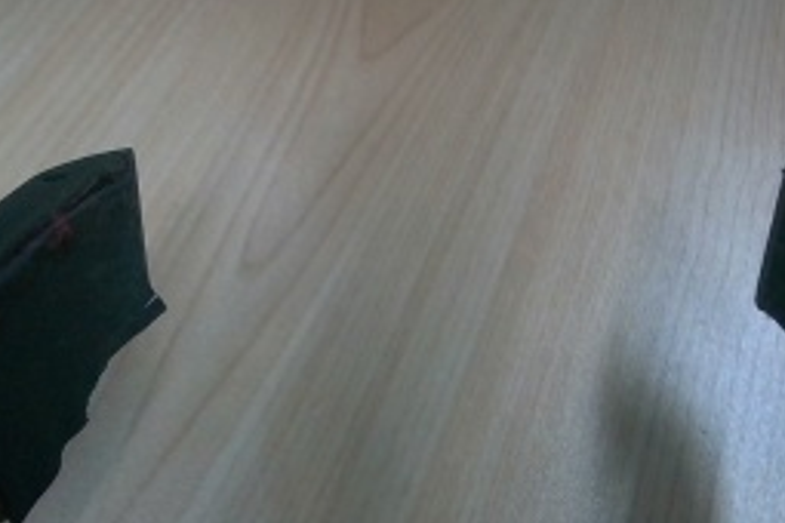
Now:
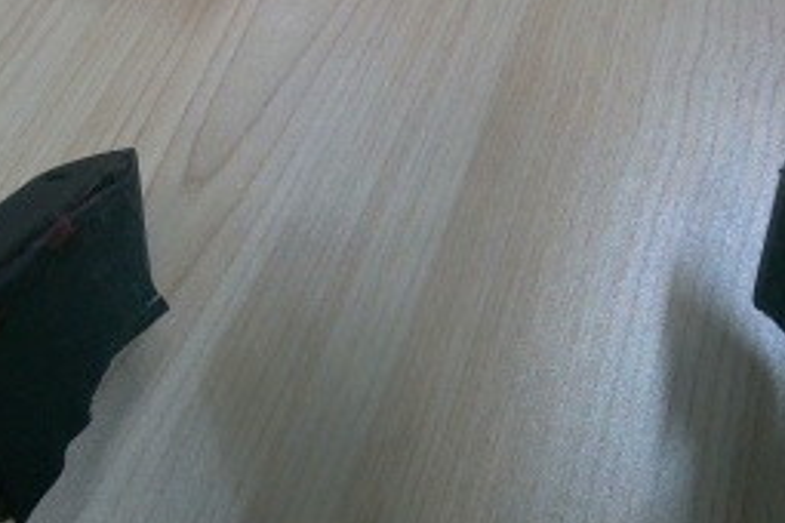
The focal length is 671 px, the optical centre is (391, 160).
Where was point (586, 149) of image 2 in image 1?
[613, 253]
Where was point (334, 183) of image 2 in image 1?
[380, 275]
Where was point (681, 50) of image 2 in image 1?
[700, 164]
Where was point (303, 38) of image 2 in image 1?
[352, 135]
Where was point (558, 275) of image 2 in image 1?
[588, 373]
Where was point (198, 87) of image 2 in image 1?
[254, 177]
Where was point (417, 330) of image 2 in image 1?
[456, 421]
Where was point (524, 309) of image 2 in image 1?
[556, 404]
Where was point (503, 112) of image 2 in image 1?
[536, 215]
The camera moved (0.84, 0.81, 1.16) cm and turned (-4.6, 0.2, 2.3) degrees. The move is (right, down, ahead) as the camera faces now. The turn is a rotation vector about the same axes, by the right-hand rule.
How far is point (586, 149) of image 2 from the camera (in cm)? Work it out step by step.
Match in image 1: (613, 253)
Lens distortion: small
With the camera's turn undone = (613, 253) rotated by (4.6, -0.2, -2.3) degrees = (611, 190)
Disparity in y = 190 − 149 = 41 px
Pixels from centre = 190 − 160 = 30 px
Depth = (focal length × move down − pixels from centre × move ahead) / disparity = (671 × 0.81 − 30 × 1.16) / 41 = (543.51 − 34.8) / 41 = 508.71 / 41 = 12.4 cm
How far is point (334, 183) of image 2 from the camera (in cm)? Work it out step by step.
Match in image 1: (380, 275)
Lens distortion: small
With the camera's turn undone = (380, 275) rotated by (4.6, -0.2, -2.3) degrees = (381, 221)
Disparity in x = 381 − 334 = 47 px
Pixels from centre = 381 − 391 = -10 px
Depth = (focal length × move right − pixels from centre × move ahead) / disparity = (671 × 0.84 − (-10) × 1.16) / 47 = (563.64 − (-11.6)) / 47 = 575.24 / 47 = 12.2 cm
